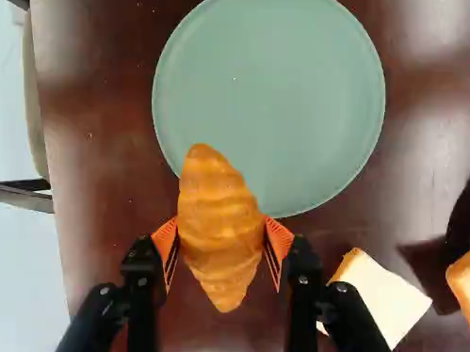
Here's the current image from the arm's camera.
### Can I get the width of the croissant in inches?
About 2.4in, judging by the image.

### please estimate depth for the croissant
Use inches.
Depth: 5.8in.

